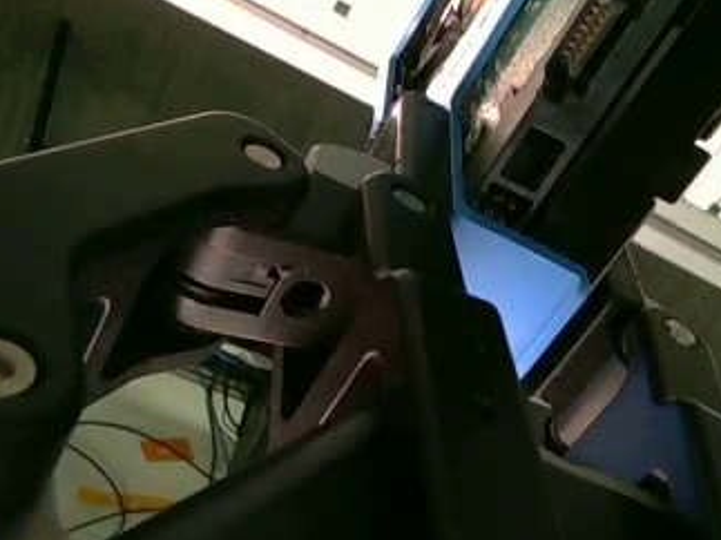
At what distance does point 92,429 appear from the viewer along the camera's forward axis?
1539mm

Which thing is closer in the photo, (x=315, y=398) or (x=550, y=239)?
(x=315, y=398)

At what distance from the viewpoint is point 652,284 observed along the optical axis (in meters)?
1.46

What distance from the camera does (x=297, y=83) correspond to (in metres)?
1.33

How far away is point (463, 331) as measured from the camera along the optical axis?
3.67 inches

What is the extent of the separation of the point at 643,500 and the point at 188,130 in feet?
0.22

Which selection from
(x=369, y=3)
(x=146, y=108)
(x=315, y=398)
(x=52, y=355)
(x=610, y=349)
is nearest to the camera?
(x=52, y=355)

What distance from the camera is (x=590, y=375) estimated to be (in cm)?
12.9

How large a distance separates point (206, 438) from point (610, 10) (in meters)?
1.46

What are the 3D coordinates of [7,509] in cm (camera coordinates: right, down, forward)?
(-2.7, 1.8, 7.0)

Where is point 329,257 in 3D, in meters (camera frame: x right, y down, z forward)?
(-0.004, -0.002, 0.113)

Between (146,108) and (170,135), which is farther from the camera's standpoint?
(146,108)

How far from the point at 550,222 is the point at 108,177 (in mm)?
70

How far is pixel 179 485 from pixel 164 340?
1.53 m

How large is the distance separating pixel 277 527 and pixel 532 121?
0.264 feet

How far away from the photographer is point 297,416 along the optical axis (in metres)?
0.11

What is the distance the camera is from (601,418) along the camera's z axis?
122 millimetres

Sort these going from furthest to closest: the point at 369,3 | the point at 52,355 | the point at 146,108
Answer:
the point at 146,108 > the point at 369,3 > the point at 52,355

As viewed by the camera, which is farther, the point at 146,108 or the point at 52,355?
the point at 146,108

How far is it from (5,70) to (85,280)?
1.41 meters

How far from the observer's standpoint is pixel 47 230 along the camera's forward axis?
3.31 inches

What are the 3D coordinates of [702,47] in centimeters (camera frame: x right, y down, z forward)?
(4.8, -3.1, 11.9)

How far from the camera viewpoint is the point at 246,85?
134.1 centimetres
